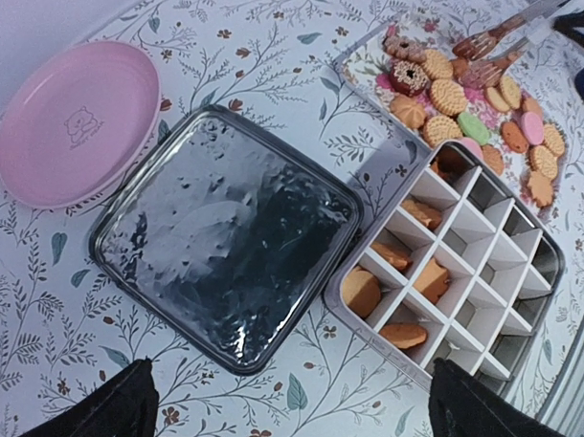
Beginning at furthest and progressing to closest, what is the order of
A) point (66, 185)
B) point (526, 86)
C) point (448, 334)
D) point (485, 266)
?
point (526, 86) > point (485, 266) > point (66, 185) > point (448, 334)

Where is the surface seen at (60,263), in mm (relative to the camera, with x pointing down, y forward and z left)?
(42, 247, 213)

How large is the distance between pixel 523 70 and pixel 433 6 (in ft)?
0.57

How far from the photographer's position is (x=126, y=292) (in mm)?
245

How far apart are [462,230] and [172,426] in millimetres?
310

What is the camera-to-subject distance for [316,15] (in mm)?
357

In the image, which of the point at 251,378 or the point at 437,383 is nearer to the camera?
the point at 437,383

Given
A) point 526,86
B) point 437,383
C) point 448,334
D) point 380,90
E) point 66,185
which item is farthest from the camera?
point 526,86

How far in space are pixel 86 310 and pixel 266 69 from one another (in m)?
0.30

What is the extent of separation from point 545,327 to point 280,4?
0.51 meters

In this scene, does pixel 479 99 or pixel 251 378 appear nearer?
pixel 251 378

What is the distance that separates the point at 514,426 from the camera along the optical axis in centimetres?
5.1

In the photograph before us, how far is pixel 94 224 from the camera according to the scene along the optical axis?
10.26 inches

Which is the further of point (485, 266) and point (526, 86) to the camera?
point (526, 86)

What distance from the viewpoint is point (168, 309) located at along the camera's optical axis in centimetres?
24.8

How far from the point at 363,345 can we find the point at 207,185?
19.4 centimetres

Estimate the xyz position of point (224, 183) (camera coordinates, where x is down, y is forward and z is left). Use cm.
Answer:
(-3.1, 28.1, 5.9)

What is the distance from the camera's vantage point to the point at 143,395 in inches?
3.24

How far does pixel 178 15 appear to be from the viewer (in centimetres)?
33.8

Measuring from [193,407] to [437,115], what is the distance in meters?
0.38

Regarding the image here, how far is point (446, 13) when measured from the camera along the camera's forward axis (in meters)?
0.40

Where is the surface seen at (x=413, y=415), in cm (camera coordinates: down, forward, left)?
(17.8, 24.4, -10.9)

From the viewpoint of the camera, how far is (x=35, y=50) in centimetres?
27.8
